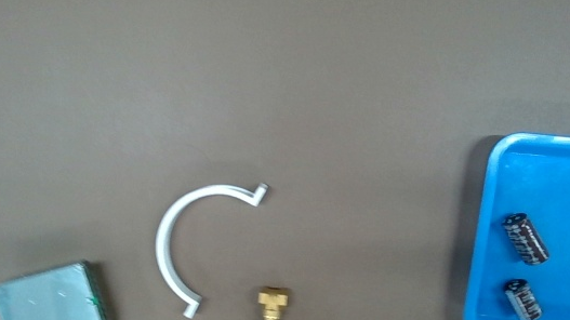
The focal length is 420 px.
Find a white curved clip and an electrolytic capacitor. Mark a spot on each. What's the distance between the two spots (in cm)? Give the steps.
White curved clip: pixel (164, 261), depth: about 53.9 cm
Electrolytic capacitor: pixel (522, 232), depth: about 50.4 cm
Offset in the image plane: about 44.4 cm
Depth offset = 53.9 - 50.4 = 3.5 cm
Total distance = sqrt(offset in the image plane^2 + depth offset^2) = sqrt(44.4^2 + 3.5^2) = 44.5 cm
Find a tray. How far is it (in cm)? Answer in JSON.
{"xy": [558, 180], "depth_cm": 52.3}
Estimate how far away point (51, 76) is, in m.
0.532
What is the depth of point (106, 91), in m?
0.532
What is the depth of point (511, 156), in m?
0.522
